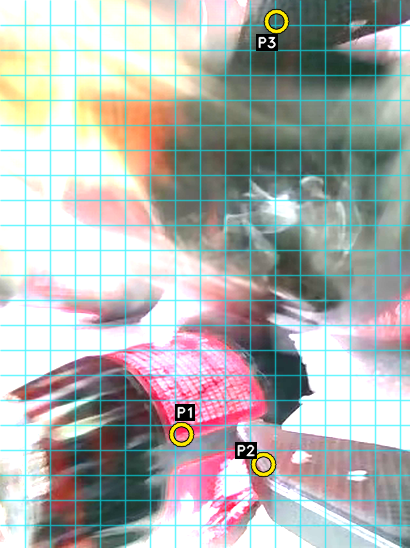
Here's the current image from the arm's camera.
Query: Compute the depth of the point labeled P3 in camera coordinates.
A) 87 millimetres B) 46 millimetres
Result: A
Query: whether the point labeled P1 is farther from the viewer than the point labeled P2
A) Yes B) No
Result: A
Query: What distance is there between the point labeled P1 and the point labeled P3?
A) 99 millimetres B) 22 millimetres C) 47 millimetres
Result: A
